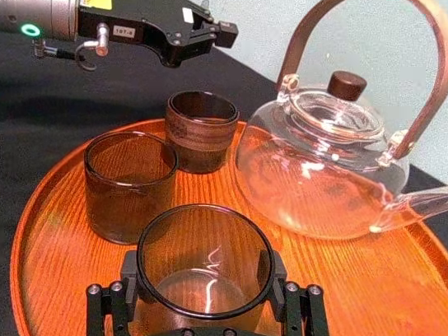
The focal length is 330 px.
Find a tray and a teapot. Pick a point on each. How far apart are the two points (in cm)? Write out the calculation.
Tray: at (387, 282), depth ≈ 24.6 cm
Teapot: at (321, 167), depth ≈ 24.6 cm
Offset across the image ≈ 10.2 cm
Depth offset = 24.6 − 24.6 = 0.0 cm
Distance = √(offset across the image² + depth offset²) = √(10.2² + 0.0²) = 10.2 cm
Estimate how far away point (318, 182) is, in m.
0.248
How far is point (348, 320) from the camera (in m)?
0.216
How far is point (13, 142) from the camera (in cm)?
33.5
